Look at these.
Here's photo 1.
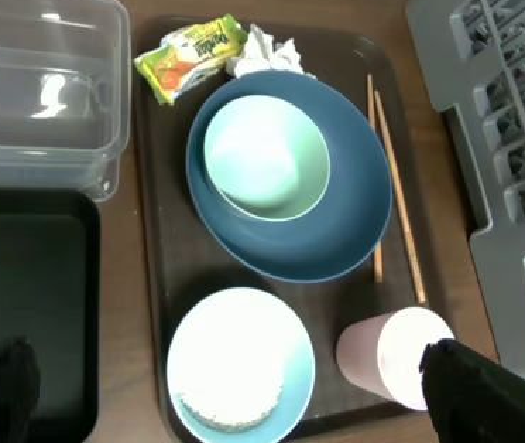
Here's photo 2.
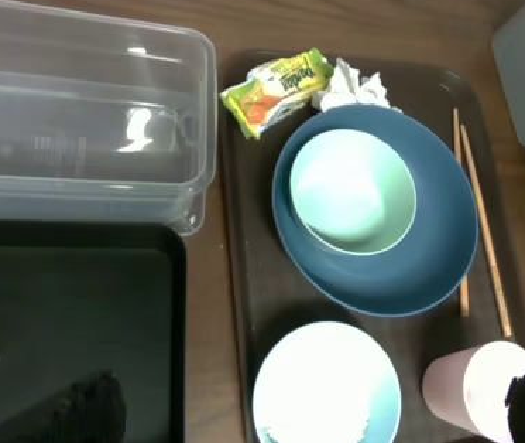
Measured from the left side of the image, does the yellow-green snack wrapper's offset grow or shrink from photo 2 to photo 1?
shrink

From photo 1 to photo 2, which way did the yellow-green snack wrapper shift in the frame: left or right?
right

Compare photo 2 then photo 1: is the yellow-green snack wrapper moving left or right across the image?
left

